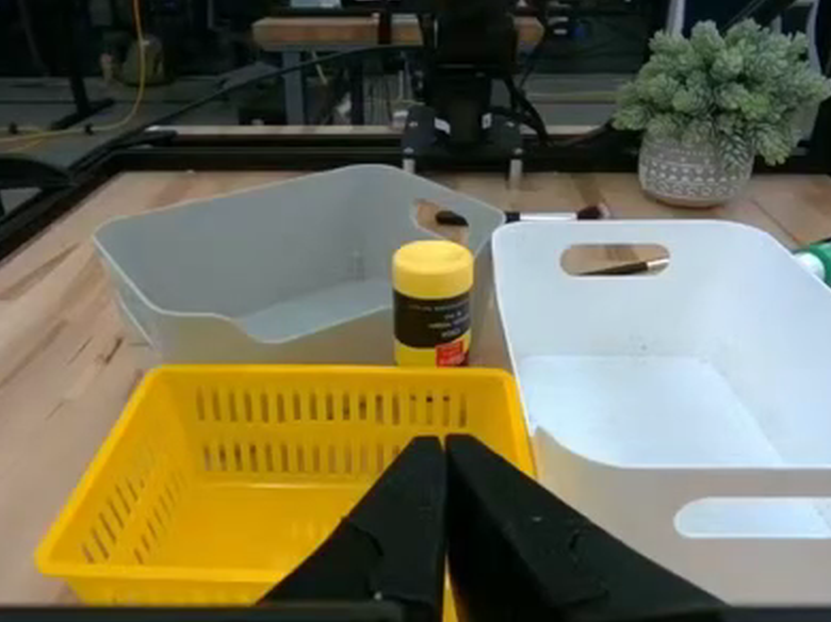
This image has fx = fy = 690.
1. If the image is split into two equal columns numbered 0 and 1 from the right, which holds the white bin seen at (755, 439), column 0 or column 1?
Column 0
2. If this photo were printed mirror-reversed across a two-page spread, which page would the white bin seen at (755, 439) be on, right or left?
Left
